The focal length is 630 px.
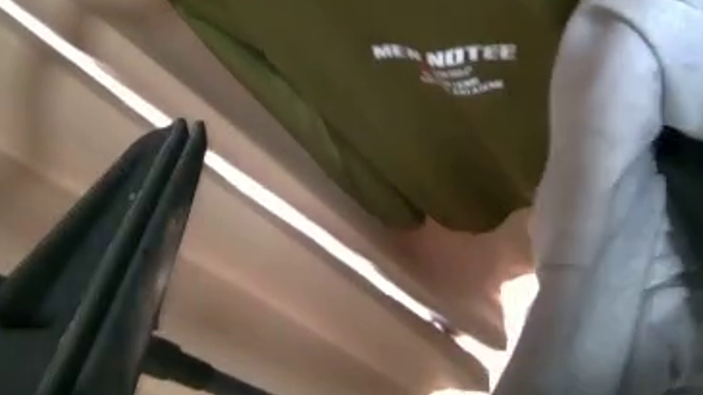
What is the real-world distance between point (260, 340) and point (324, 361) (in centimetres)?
14.2

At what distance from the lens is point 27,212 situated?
657mm

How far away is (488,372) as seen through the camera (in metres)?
1.235

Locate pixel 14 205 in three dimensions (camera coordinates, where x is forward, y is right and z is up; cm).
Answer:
(64.6, -34.0, -0.7)

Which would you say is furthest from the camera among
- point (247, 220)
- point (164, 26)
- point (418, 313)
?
point (418, 313)

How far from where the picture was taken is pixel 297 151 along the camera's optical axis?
799 millimetres

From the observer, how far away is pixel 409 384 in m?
1.164

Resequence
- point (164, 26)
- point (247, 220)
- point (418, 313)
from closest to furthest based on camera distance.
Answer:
1. point (164, 26)
2. point (247, 220)
3. point (418, 313)

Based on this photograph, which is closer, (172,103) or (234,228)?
(172,103)

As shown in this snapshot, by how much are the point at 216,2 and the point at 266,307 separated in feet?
1.503

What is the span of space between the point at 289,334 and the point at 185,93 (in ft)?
1.434

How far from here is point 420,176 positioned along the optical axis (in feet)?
2.591

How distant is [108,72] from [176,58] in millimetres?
74

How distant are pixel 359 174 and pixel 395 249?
191 mm

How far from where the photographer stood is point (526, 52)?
0.568 m

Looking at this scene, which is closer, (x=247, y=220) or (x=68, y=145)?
(x=68, y=145)

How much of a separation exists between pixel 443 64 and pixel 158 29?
292 mm

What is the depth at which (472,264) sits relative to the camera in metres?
1.147

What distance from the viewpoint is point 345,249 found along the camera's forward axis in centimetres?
90.3

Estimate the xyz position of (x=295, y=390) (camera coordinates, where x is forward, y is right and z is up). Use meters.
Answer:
(0.972, -0.086, -0.290)

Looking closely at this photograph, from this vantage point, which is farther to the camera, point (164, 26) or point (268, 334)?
point (268, 334)

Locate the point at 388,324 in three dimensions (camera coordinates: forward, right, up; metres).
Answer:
(1.017, 0.057, -0.201)

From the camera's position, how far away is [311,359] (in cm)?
99.9
